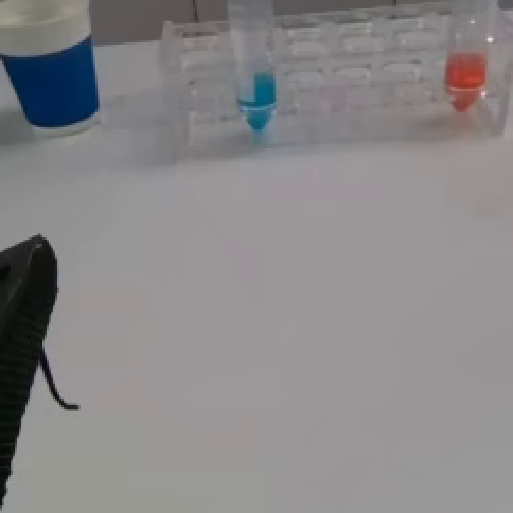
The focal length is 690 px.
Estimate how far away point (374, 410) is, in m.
0.31
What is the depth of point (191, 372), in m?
0.34
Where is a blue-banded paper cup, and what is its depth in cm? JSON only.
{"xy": [49, 75], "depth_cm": 50.4}
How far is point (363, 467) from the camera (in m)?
0.29
